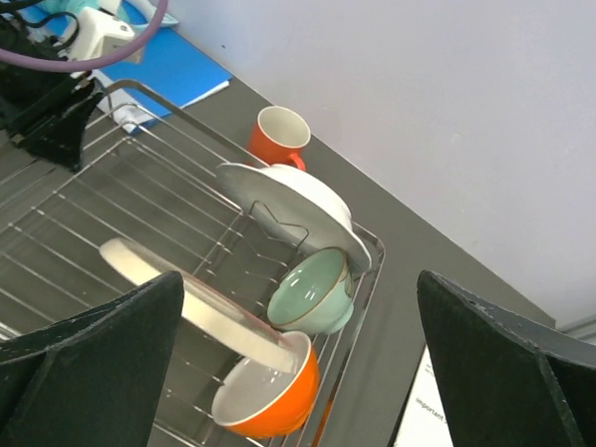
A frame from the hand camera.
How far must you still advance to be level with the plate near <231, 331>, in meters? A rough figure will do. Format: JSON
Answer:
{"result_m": 0.05}
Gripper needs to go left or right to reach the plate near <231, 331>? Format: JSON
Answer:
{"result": "left"}
